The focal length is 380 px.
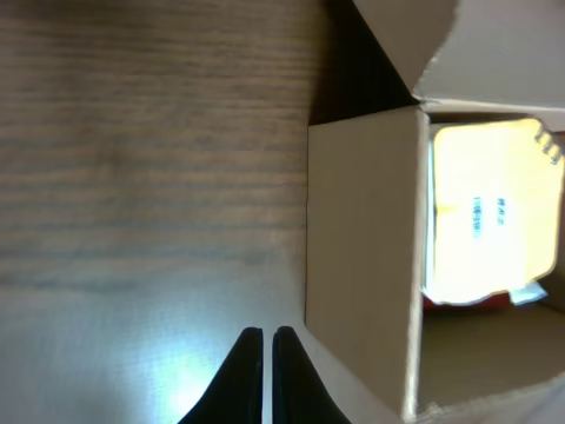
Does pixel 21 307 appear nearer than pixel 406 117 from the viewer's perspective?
No

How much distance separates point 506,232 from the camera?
179mm

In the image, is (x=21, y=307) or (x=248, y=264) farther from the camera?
(x=248, y=264)

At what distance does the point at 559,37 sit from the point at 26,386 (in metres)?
0.35

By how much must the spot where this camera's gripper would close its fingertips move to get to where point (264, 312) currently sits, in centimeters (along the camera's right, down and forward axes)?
(-0.7, 3.0, 14.9)

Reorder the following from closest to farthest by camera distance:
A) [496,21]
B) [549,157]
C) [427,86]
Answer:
[427,86], [549,157], [496,21]

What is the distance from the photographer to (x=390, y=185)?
0.17 meters

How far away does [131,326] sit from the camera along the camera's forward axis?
212 mm

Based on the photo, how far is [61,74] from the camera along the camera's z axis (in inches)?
7.18

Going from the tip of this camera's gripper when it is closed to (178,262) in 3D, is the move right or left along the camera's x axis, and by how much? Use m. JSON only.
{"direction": "left", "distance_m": 0.055}

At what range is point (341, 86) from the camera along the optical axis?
0.24 meters

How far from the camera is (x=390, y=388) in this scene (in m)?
0.18

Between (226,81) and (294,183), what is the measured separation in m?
0.07

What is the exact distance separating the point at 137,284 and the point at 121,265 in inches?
0.54

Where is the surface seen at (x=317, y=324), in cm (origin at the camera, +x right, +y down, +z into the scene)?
(2.1, 7.1, 24.1)

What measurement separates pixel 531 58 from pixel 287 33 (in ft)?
0.42

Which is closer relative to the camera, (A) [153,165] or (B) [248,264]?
(A) [153,165]

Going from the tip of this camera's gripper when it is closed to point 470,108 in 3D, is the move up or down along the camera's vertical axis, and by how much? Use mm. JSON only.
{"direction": "up", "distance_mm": 77}

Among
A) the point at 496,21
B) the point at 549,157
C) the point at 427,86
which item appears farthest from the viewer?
the point at 496,21

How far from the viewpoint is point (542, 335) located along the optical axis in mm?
250

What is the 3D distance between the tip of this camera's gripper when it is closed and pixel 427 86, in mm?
117

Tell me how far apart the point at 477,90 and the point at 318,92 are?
0.10 m

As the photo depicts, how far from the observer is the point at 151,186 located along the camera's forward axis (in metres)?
0.21

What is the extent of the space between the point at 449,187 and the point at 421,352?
10.8 centimetres

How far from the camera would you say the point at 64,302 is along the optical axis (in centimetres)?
19.7

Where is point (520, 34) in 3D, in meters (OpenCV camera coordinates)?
(0.128, -0.095, 0.209)

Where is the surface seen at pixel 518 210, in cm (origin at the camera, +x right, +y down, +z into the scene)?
(10.9, -0.1, 18.0)
